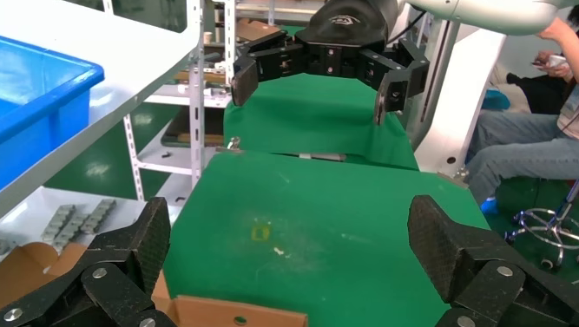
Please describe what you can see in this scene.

A green work surface fills the middle, with dark gripper fingers in the lower corners and another robot gripper hanging above it. On the left are white shelving, a blue bin and an open cardboard box. Someone in jeans is sitting on the right.

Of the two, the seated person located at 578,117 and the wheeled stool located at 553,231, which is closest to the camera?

The seated person.

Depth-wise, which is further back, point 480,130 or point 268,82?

Point 480,130.

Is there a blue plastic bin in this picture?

Yes, a blue plastic bin sits on the white surface at the left.

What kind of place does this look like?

A robotics lab or workshop

